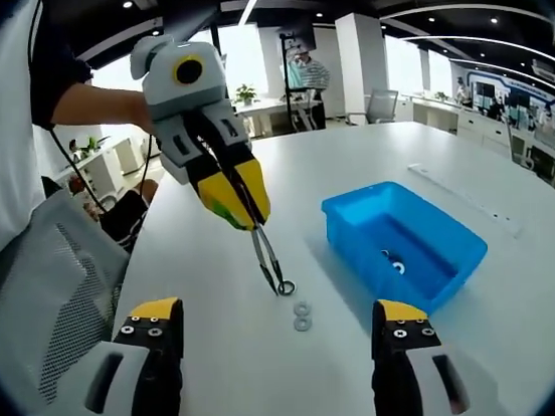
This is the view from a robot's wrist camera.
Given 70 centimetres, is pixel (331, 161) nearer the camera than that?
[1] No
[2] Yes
[2]
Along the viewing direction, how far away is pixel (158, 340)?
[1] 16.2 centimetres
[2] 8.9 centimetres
[2]
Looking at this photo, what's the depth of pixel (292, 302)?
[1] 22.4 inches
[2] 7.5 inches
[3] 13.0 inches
[2]
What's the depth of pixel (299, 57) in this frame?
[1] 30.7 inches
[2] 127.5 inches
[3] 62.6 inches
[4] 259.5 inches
[3]
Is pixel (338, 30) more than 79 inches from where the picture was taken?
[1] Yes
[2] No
[1]
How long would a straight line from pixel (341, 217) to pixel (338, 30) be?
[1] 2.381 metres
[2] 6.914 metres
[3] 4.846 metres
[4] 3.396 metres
[3]
